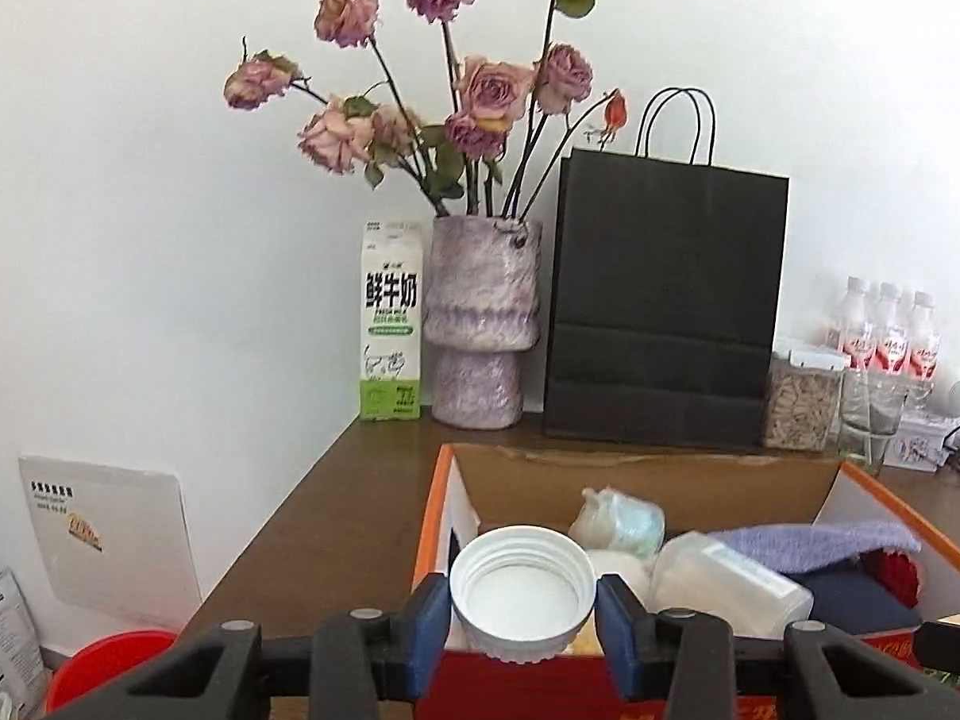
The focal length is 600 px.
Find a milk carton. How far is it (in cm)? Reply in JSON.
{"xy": [391, 246], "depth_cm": 65.5}
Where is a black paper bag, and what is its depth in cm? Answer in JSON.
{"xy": [668, 253], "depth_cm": 63.6}
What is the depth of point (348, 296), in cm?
76.7
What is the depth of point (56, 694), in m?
0.70
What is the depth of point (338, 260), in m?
0.75
